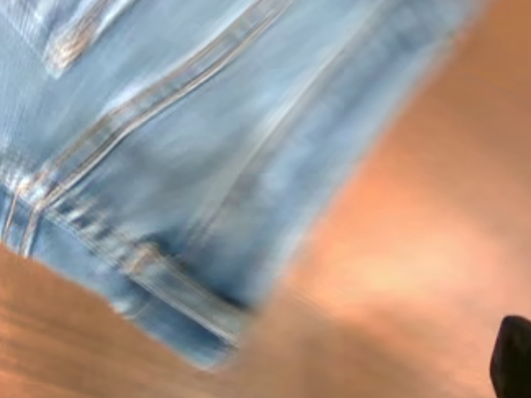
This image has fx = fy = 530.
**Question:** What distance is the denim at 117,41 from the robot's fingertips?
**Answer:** 0.125 metres.

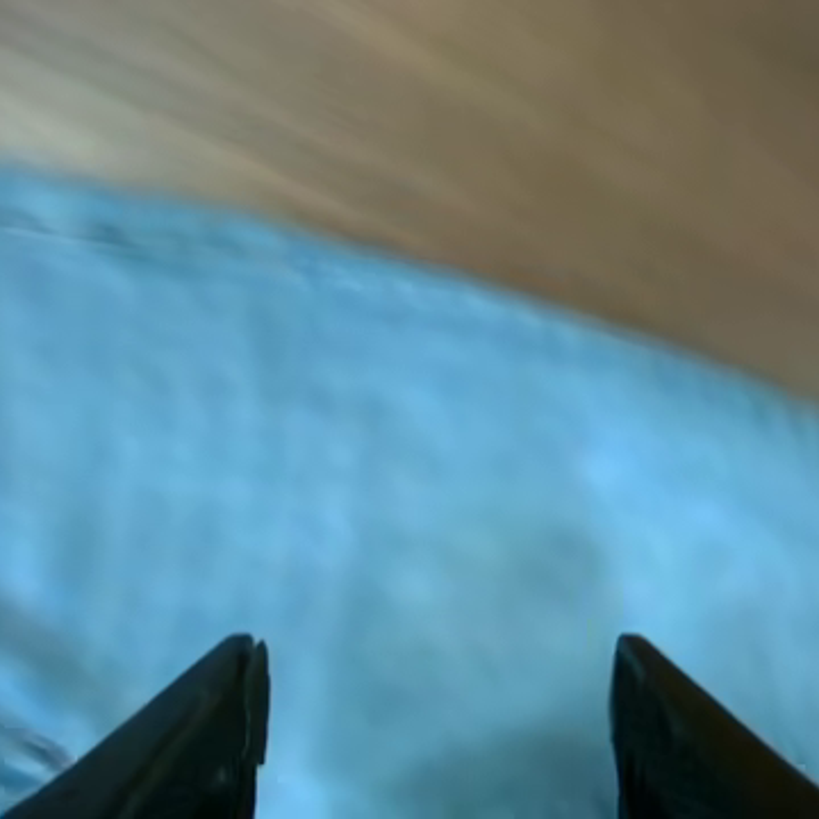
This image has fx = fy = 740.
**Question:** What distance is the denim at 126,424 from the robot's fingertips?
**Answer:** 0.208 metres.

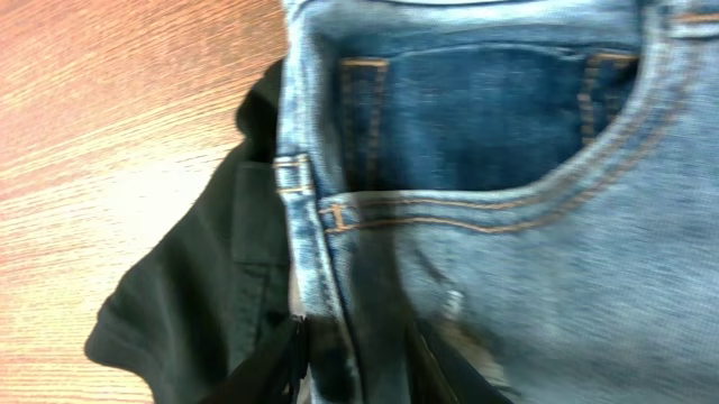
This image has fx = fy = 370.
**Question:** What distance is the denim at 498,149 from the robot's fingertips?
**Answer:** 0.062 metres.

